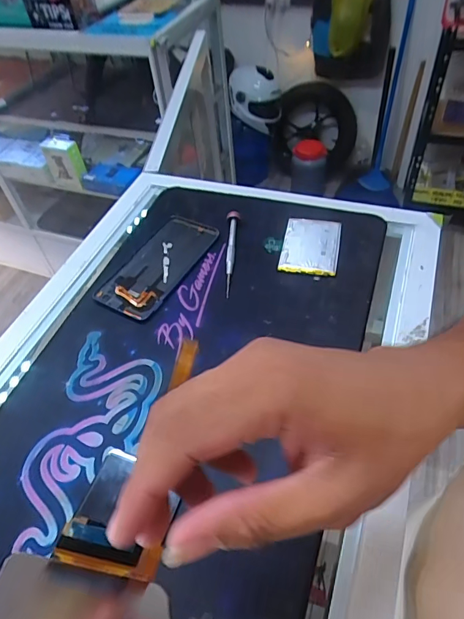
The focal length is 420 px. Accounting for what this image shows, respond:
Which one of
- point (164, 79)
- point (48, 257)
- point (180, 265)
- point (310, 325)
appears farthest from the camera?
point (48, 257)

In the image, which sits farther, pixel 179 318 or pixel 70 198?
pixel 70 198

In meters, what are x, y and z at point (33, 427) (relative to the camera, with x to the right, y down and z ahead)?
(-0.174, 0.104, 0.374)

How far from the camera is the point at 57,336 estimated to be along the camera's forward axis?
1.446 feet

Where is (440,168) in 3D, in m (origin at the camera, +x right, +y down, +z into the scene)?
(0.983, -0.665, 2.001)

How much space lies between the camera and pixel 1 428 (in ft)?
1.26

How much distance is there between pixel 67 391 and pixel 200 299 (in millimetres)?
158

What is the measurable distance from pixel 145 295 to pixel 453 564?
34.5 centimetres

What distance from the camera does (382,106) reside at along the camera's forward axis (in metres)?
1.81

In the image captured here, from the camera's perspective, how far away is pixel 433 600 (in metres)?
0.27

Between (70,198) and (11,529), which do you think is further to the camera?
(70,198)

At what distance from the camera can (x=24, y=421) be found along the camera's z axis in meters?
0.38

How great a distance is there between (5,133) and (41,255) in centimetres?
53.4

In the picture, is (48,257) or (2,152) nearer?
(2,152)

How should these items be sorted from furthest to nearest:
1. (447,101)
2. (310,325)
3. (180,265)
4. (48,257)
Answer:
(48,257) > (447,101) > (180,265) > (310,325)

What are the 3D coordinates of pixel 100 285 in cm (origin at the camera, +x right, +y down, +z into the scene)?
(-14.6, -2.7, 47.0)

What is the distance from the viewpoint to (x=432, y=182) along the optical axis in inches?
80.86

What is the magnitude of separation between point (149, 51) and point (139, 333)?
105.2 cm

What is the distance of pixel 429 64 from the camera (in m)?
1.59

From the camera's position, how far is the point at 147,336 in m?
0.42

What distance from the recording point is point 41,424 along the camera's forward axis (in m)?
0.37

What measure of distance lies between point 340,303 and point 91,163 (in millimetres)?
1577

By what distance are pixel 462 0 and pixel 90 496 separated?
173.0 cm
